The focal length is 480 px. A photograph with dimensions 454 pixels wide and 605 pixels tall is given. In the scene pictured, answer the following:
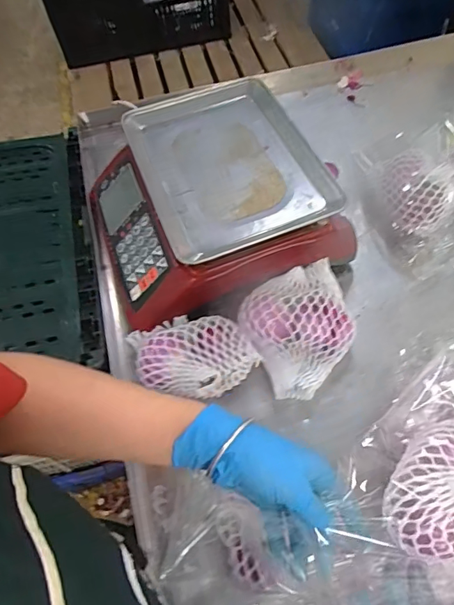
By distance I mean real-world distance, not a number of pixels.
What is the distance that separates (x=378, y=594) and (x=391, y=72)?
3.064 ft

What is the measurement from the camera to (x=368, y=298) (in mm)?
680

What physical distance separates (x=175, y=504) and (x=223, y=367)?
17.0 cm

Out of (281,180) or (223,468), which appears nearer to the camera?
(223,468)

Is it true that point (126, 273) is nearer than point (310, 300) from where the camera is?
No

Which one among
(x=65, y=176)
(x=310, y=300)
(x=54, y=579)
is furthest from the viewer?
(x=65, y=176)

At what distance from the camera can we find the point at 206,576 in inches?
20.30

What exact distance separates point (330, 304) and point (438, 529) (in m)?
0.279

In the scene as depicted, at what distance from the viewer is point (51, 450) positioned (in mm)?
402

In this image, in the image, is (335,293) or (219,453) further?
(335,293)

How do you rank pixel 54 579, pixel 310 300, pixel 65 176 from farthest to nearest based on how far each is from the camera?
pixel 65 176 > pixel 310 300 > pixel 54 579

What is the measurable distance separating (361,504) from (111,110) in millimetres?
843

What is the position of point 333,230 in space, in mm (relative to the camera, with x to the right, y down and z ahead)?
(147, -99, 635)

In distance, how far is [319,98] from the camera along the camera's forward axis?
945mm

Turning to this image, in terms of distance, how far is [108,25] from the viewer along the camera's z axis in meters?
2.484

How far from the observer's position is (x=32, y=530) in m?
0.277

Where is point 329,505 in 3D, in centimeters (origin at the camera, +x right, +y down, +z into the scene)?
(9.2, 17.7, 41.5)

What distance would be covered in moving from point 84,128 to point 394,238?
651mm

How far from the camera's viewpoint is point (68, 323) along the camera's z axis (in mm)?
772

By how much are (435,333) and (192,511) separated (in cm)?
37.1

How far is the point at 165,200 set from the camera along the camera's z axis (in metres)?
0.685

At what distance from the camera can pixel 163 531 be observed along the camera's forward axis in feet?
1.799

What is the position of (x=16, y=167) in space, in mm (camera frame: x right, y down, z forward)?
(-438, -287, 1029)
